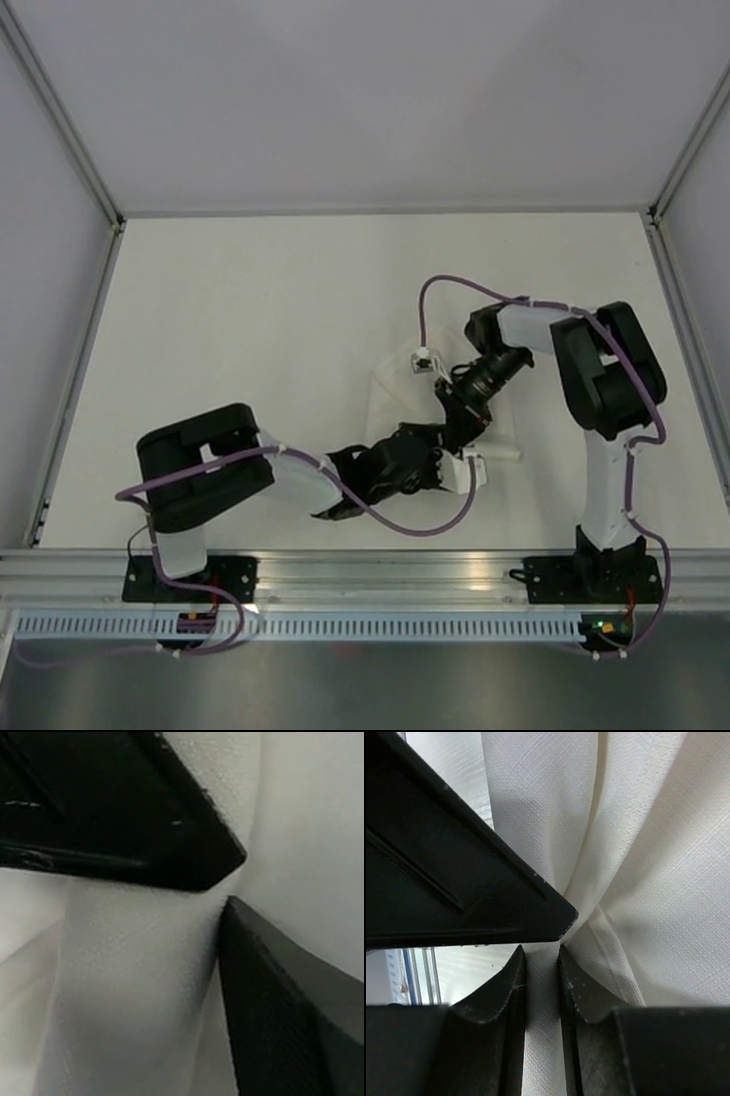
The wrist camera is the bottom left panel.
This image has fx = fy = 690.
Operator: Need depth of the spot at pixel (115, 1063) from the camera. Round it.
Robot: About 15 cm.
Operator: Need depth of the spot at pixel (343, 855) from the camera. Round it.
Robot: About 14 cm.
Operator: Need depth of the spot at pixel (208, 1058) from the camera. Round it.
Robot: About 16 cm.
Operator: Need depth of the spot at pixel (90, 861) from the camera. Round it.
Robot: About 13 cm.
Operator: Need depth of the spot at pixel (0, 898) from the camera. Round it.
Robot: About 19 cm.
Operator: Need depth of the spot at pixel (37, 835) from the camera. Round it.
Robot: About 12 cm.
